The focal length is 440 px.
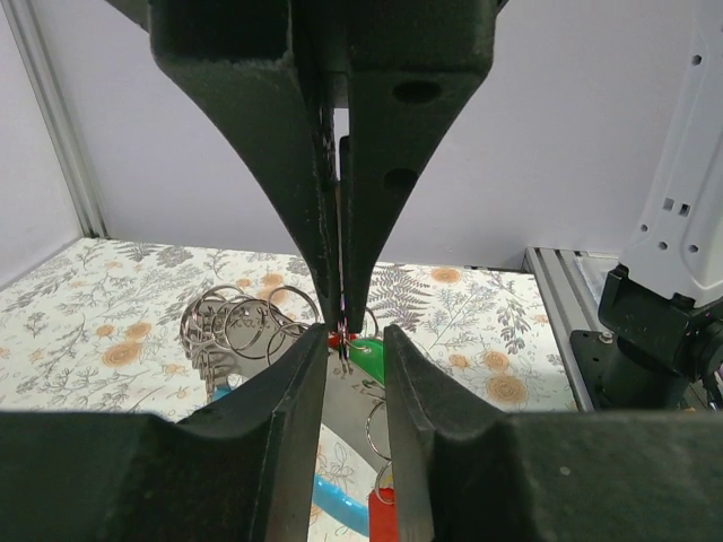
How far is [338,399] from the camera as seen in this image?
0.17 meters

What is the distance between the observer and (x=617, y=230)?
0.66 metres

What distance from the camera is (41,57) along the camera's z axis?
62.6 cm

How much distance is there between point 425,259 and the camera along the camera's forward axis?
72.3 cm

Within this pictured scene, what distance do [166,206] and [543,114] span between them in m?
0.60

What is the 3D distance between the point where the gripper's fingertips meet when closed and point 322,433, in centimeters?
26.8

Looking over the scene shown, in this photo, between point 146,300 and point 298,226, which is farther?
point 146,300

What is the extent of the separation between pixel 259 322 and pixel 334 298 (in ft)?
0.15

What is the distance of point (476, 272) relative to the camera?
2.055 feet

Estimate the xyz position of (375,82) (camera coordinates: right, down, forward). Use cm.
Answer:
(0.2, -3.0, 6.8)

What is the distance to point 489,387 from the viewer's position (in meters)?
0.43

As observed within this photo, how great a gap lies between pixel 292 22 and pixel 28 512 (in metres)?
0.06

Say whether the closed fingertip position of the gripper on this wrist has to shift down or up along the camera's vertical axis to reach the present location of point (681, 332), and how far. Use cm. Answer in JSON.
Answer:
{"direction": "down", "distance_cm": 2.1}

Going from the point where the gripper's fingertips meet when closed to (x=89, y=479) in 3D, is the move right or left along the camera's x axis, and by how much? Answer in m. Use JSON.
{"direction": "left", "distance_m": 0.016}

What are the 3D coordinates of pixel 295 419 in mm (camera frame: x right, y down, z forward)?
(-12, 26, 79)

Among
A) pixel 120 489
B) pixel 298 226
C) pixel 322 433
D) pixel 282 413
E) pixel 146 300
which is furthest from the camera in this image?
pixel 146 300

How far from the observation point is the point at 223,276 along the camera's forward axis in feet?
2.01

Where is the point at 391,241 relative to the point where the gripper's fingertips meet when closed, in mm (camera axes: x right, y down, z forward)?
(48, -77, 567)

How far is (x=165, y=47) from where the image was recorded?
61mm

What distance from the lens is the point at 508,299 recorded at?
0.57 meters

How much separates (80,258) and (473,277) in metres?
0.58

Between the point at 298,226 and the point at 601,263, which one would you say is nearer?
the point at 298,226

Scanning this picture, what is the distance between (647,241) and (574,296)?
0.27 meters

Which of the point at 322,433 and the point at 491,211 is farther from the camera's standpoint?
the point at 491,211

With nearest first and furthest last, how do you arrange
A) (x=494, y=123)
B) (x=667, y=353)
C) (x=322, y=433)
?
1. (x=667, y=353)
2. (x=322, y=433)
3. (x=494, y=123)

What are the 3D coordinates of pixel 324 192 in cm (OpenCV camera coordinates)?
(-1.0, -2.0, 10.7)

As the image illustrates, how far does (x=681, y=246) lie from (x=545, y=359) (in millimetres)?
209
